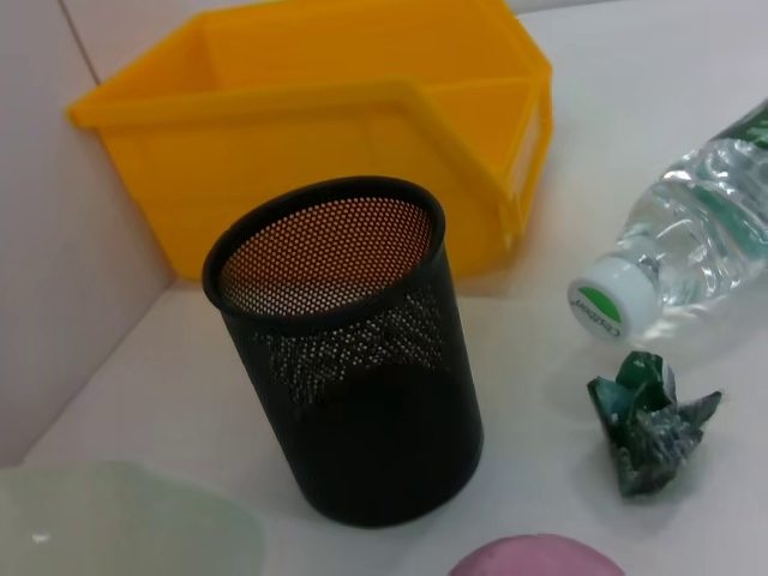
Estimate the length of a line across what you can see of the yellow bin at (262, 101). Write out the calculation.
Actual size ≈ 23.5 cm
Opposite edges: (105, 141), (550, 135)
Apparent size = √((550 − 105)² + (141 − 135)²) = 445 px
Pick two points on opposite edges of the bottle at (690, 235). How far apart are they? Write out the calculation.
Actual size ≈ 5.6 cm
Opposite edges: (654, 182), (728, 291)
Apparent size = √((728 − 654)² + (291 − 182)²) = 132 px
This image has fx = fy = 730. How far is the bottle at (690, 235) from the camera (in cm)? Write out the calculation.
Depth = focal length × actual size / apparent size = 730 × 5.6 / 132 = 31.0 cm
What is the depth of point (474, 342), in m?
0.332
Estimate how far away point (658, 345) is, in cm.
30.6
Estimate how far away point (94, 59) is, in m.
0.377
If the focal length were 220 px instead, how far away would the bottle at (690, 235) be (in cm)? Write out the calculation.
Depth = focal length × actual size / apparent size = 220 × 5.6 / 132 = 9.3 cm
